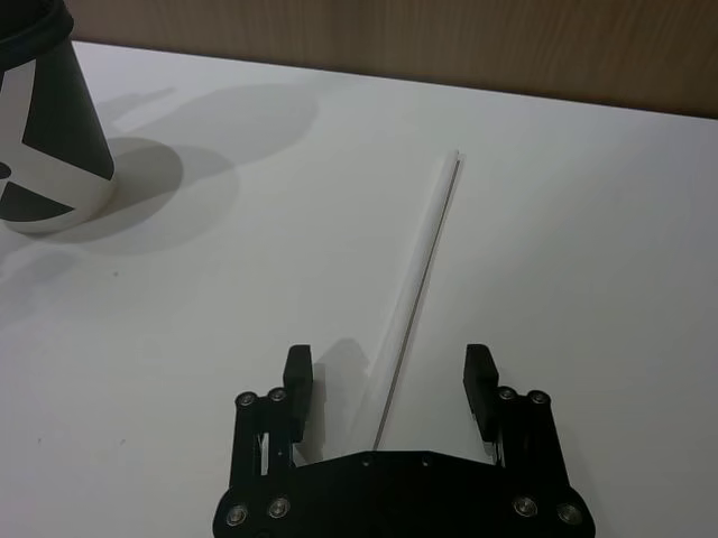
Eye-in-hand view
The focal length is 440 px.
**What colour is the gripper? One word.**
Black

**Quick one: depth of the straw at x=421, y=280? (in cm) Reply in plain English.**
The distance from the camera to the straw at x=421, y=280 comes out to 21.1 cm.

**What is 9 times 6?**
54

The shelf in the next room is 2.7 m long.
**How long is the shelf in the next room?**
2.7 m

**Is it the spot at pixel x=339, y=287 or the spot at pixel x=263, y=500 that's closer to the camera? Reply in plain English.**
Looking at the spot at pixel x=339, y=287 and the spot at pixel x=263, y=500, the camera sits closer to the spot at pixel x=263, y=500.

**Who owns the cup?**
Can't tell from the photo.

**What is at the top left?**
It is a cup with a dark and light pattern.

